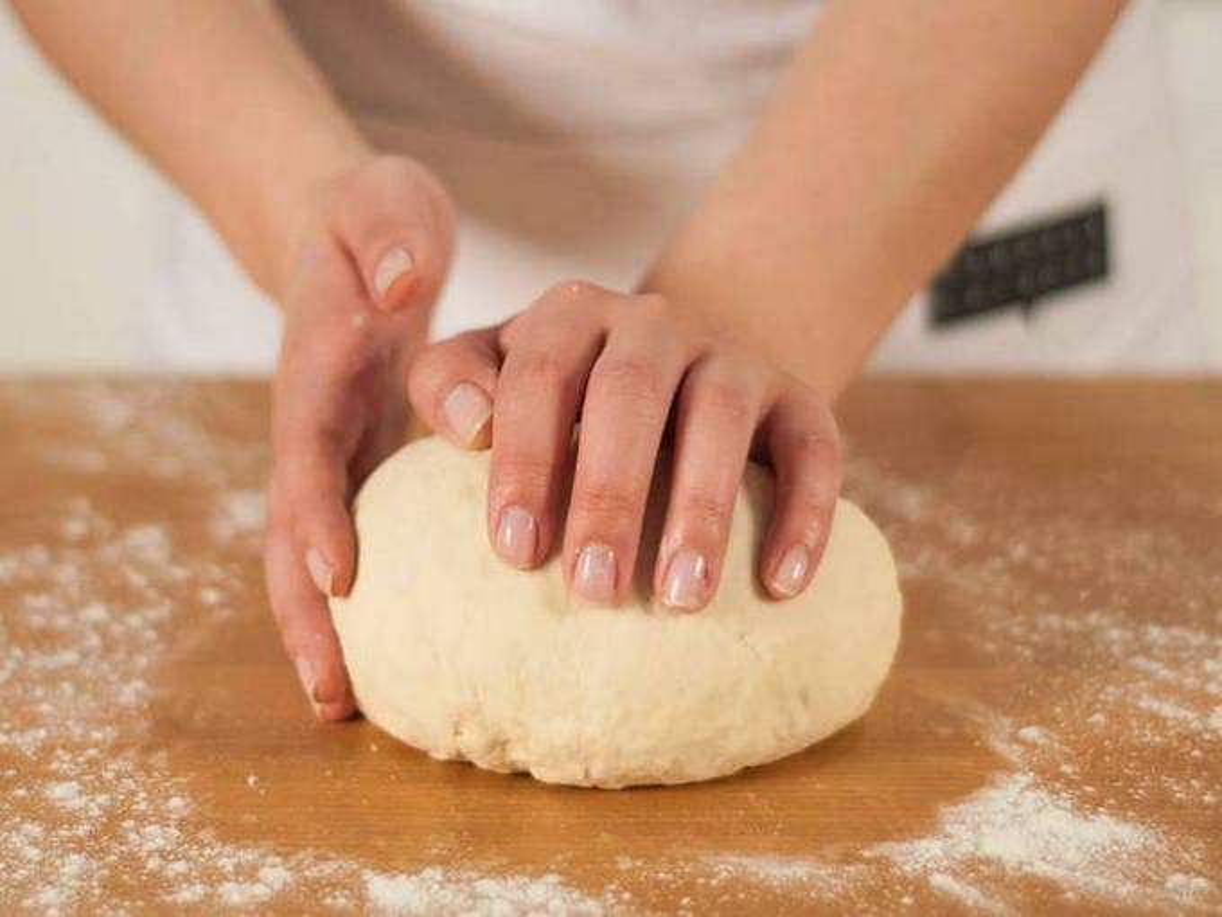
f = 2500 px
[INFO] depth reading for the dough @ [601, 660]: 65.9 centimeters.
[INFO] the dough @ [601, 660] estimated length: 15.0 centimeters.
